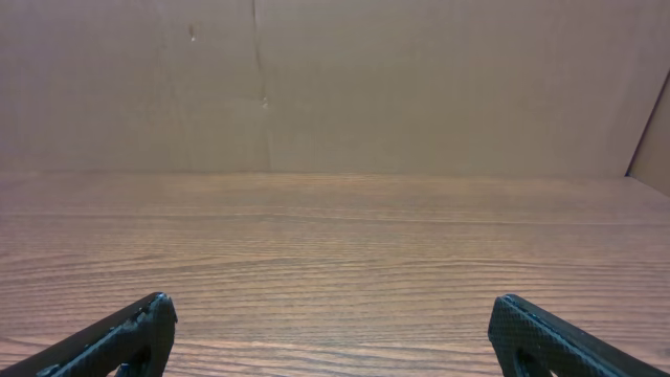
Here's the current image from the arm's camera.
<question>how far between the plain cardboard wall at pixel (419,84) and point (311,79)
Use inches.</question>
<answer>7.0</answer>
<question>distance from camera to the plain cardboard wall at pixel (419,84) in inches?</question>
<answer>22.1</answer>
<question>How far is point (439,201) from me, looking through this camera in inches?</question>
<answer>21.4</answer>
